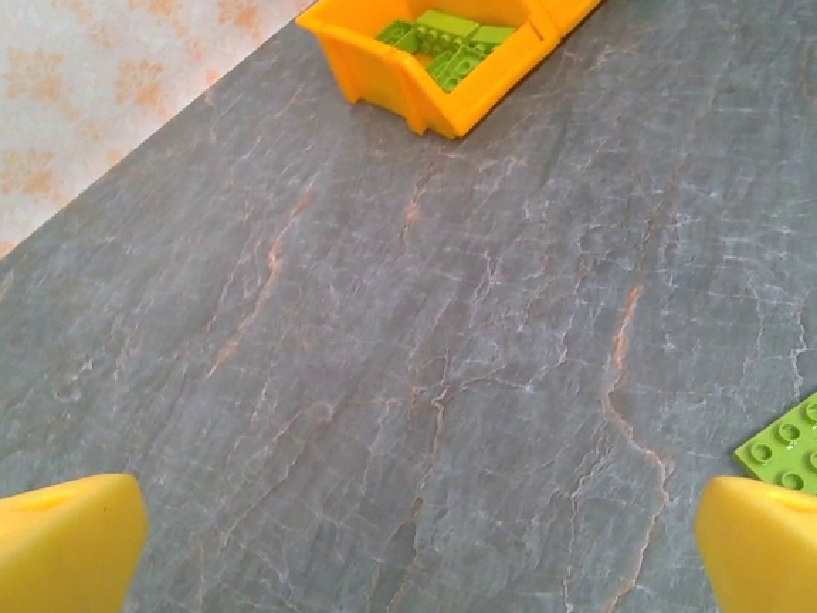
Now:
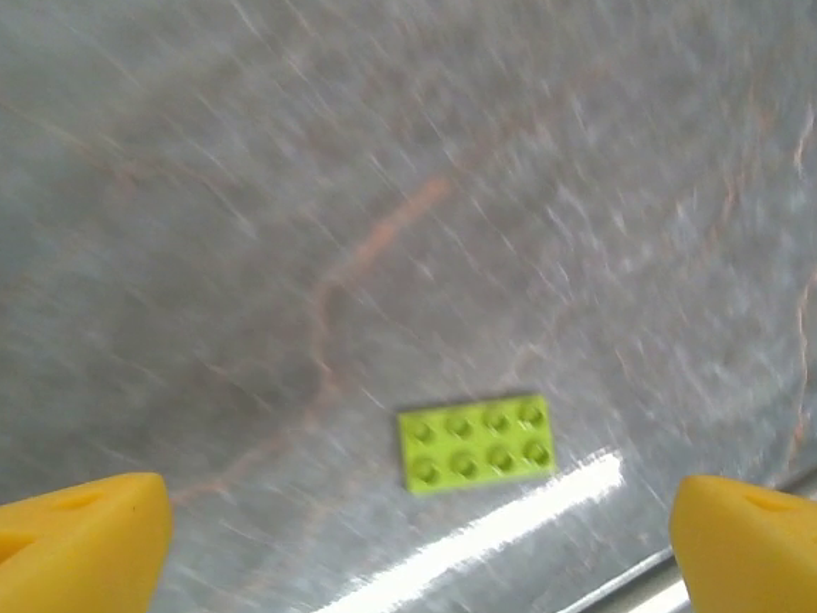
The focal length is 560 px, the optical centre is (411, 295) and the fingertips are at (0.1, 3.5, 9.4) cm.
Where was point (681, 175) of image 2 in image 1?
[806, 174]
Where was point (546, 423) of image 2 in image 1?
out of view
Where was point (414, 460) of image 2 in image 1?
[774, 478]
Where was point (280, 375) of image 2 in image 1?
[620, 474]
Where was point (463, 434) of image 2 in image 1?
[797, 437]
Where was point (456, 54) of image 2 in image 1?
[585, 212]
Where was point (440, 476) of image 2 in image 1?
[803, 479]
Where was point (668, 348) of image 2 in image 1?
out of view
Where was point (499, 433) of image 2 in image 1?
out of view
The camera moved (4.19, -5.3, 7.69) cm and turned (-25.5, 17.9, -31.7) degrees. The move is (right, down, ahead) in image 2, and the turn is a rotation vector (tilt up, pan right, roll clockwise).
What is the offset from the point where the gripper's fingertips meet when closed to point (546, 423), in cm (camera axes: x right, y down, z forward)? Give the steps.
Same point in image 1: out of view, so can't triangulate
Depth ≈ 23.7 cm
Right of the camera = (x − centre x) × depth ÷ focal length = (546 − 411) × 23.7 ÷ 560 = 5.7 cm
Down from the camera = (y − centre y) × depth ÷ focal length = (423 − 295) × 23.7 ÷ 560 = 5.4 cm
Offset = (right, down, depth) − fingertips = (5.7, 5.4, 23.7) − (0.1, 3.5, 9.4) = (5.6, 1.9, 14.3) cm
Between the fingers? no
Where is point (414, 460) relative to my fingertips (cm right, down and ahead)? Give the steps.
Same point in image 1: (774, 478)
Lens distortion: small
Corrected for the turn = (774, 478) rotated by (25.5, -17.9, 31.7) degrees = (491, 316)
Disparity in y = 316 − 460 = -144 px
Pixels from centre = 316 − 295 = 21 px
Depth = (focal length × move down − pixels from centre × move ahead) ÷ disparity = (560 × (-5.3) − 21 × 7.69) ÷ (-144) = (-2968 − 161.49) ÷ (-144) = -3129.49 ÷ (-144) = 21.7 cm
Right of the camera = (x − centre x) × depth ÷ focal length = (414 − 411) × 21.7 ÷ 560 = 0.1 cm
Down from the camera = (y − centre y) × depth ÷ focal length = (460 − 295) × 21.7 ÷ 560 = 6.4 cm
Offset = (right, down, depth) − fingertips = (0.1, 6.4, 21.7) − (0.1, 3.5, 9.4) = (0.0, 2.9, 12.3) cm
Between the fingers? no
